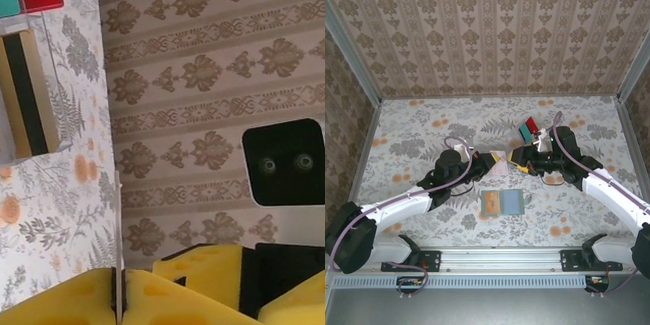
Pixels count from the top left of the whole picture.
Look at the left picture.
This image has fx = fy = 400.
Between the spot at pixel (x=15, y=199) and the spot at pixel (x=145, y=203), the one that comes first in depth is the spot at pixel (x=15, y=199).
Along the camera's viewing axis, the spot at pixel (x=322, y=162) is 19.0 cm out.
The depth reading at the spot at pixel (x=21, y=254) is 38.6 cm.
